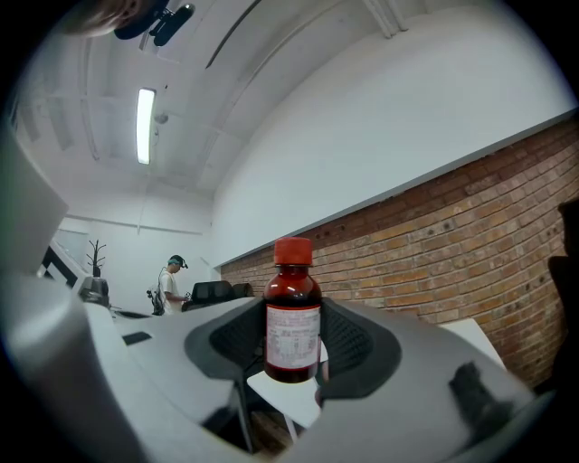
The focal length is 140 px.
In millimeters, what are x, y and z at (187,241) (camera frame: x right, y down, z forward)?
(-2082, 203, 2329)

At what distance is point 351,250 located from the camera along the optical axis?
2.540ft

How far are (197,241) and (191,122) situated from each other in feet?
7.008

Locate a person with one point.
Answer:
[169, 285]

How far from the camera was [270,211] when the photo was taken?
1.169 meters

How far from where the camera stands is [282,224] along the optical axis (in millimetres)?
1028

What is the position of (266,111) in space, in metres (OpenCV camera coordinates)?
(-0.352, -1.605, 1.471)

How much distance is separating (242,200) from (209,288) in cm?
108.8

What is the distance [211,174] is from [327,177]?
8.410 feet

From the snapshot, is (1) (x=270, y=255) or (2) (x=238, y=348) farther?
(1) (x=270, y=255)

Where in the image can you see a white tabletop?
[288, 395]

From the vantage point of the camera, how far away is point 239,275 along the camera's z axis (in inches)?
71.56

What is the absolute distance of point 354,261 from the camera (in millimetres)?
754

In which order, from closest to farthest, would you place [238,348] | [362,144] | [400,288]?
[238,348] < [400,288] < [362,144]

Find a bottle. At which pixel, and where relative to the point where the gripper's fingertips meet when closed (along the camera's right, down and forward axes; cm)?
(291,308), offset (0.6, 0.4, -1.3)

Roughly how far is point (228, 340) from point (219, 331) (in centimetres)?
1.2

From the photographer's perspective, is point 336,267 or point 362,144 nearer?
point 362,144

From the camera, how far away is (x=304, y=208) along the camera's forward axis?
0.887 metres

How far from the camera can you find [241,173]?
182.3 cm

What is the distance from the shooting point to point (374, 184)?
58.1 cm

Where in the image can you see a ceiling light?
(146, 126)

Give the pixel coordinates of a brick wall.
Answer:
(452, 245)
